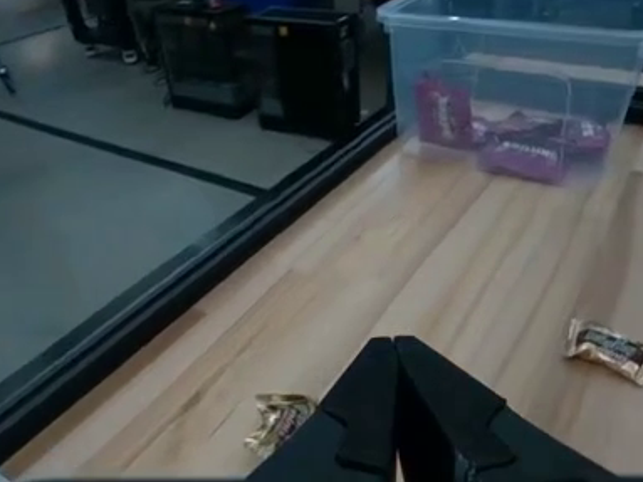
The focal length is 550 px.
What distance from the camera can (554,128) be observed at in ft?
1.633

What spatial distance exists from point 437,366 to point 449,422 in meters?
0.020

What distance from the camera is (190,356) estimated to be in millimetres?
375

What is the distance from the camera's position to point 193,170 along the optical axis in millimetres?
2481

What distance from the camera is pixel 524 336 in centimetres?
36.4

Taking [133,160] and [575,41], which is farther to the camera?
[133,160]

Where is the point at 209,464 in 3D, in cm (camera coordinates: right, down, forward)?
(-6.4, 12.7, 30.4)

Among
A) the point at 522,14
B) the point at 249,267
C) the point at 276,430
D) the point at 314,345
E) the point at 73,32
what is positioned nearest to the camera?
the point at 276,430

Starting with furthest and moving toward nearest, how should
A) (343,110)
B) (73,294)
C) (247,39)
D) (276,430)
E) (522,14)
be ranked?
(247,39) > (343,110) > (73,294) > (522,14) > (276,430)

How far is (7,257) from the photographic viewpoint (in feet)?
6.601

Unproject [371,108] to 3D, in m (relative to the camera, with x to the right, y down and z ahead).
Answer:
(0.269, -0.701, 2.918)

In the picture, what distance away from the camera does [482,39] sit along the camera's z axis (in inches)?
18.88

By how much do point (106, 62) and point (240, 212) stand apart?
7.800ft

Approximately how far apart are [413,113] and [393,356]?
0.502 metres

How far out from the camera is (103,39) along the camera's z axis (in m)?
3.808

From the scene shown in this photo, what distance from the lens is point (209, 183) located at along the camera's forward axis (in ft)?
7.763

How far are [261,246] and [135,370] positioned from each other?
6.08 inches

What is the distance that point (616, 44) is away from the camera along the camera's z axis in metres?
0.421

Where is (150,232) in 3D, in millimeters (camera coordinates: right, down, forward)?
(-648, -29, 2083)

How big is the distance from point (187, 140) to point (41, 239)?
0.911 meters

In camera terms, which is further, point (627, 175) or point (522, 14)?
point (522, 14)

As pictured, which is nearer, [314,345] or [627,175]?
[314,345]

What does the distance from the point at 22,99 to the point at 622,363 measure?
12.360ft
